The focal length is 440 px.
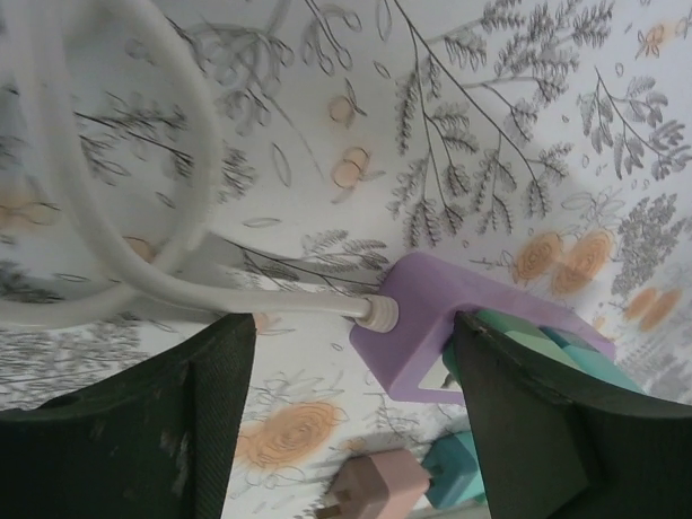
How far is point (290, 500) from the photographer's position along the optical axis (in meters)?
0.235

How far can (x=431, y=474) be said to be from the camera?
0.890 feet

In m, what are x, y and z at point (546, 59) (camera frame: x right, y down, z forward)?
(0.068, -0.068, 0.148)

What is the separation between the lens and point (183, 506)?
87 mm

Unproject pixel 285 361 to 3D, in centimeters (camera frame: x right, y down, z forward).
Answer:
(-2.4, 4.0, 17.3)

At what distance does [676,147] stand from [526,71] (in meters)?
0.123

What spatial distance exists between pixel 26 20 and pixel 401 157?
100mm

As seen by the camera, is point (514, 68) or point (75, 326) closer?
point (75, 326)

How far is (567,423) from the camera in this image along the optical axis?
2.74 inches

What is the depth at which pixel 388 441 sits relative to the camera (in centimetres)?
24.9

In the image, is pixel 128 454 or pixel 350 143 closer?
pixel 128 454

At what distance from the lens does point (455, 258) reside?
0.607 feet

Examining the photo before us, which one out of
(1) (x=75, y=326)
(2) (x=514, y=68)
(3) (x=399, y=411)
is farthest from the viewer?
(3) (x=399, y=411)

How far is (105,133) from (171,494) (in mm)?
79

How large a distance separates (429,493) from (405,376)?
0.158 m

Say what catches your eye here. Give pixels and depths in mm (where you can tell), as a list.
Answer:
- purple power strip (415, 298): 158 mm
- white cable (160, 272)

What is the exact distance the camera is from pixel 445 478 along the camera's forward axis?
265 mm

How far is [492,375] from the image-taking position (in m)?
0.106
